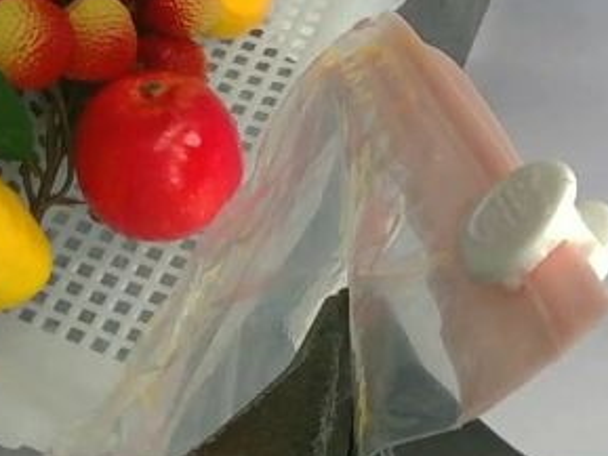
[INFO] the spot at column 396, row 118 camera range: 12.8 cm
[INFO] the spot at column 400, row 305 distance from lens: 10.1 cm
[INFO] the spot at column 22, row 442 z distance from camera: 32.6 cm
